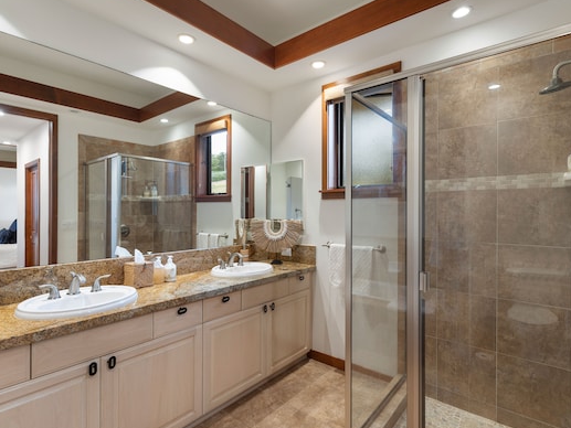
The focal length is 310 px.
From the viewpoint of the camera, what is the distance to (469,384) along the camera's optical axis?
1.96 m

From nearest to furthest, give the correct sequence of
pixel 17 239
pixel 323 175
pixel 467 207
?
pixel 17 239 → pixel 467 207 → pixel 323 175

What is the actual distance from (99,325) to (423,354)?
5.14ft

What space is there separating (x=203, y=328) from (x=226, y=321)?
0.18 m

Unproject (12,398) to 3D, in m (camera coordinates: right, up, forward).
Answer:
(-1.05, -0.71, 1.17)

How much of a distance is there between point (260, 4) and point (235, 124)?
2.99 ft

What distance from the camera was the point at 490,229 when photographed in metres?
1.90

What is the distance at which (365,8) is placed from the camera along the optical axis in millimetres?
2065

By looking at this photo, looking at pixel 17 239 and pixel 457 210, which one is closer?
pixel 17 239

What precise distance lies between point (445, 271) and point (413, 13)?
160cm

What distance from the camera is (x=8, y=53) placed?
1590 mm

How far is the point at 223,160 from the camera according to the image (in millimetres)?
2714

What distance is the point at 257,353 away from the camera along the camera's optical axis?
2.23 m

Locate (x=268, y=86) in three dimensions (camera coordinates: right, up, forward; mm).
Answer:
(-157, 1198, 2962)

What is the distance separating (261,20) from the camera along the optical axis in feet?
7.74

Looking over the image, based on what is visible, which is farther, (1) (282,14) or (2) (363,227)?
(1) (282,14)

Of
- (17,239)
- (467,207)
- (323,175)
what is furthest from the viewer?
(323,175)

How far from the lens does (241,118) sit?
111 inches

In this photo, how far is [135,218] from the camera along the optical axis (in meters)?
2.09

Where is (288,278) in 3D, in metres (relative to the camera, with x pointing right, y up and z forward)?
(0.03, -0.52, 2.51)

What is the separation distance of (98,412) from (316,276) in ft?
6.00

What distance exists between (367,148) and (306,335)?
5.73ft

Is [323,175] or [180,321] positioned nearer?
[180,321]
